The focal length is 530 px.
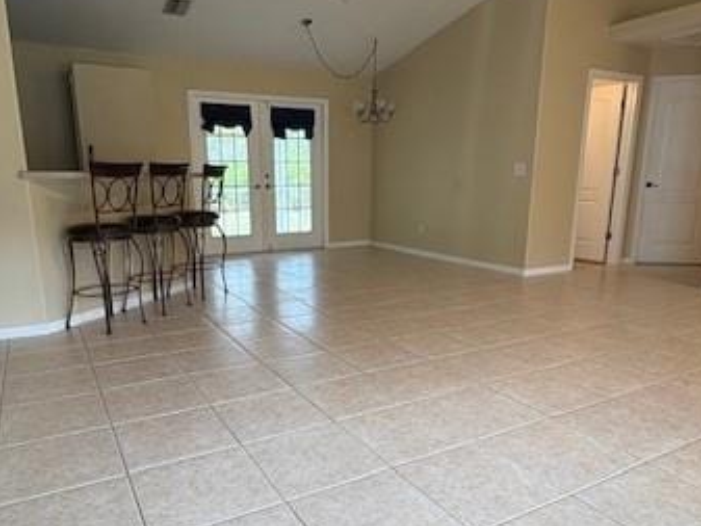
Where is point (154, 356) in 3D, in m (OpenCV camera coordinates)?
(-1.18, 0.58, 3.07)

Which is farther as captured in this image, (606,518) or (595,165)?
(595,165)

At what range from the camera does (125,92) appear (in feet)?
19.1

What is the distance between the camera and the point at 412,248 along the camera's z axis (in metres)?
7.15

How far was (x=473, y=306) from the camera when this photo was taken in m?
4.35

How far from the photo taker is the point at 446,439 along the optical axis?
2116 mm

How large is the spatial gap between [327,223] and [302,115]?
4.92 feet

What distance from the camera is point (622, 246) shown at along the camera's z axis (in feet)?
21.0

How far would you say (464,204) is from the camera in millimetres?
6267

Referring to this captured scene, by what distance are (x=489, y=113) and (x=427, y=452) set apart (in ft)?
15.4

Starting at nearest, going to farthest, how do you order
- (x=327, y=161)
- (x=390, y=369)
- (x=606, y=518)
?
1. (x=606, y=518)
2. (x=390, y=369)
3. (x=327, y=161)

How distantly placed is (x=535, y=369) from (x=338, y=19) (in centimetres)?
468

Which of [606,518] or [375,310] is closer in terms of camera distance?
[606,518]

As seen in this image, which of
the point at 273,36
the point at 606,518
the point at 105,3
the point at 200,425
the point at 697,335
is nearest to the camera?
the point at 606,518

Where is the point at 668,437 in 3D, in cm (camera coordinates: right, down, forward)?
(130, 73, 216)

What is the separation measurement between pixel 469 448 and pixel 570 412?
621 mm

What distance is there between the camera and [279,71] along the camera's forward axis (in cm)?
702

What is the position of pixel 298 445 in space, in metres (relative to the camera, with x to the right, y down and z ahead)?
(-0.21, 0.74, 2.05)

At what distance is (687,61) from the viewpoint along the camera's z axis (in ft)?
20.0

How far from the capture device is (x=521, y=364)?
9.85 ft

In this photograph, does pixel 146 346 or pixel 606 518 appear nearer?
pixel 606 518

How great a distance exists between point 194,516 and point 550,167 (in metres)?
5.01

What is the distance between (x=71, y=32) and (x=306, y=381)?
15.8 ft
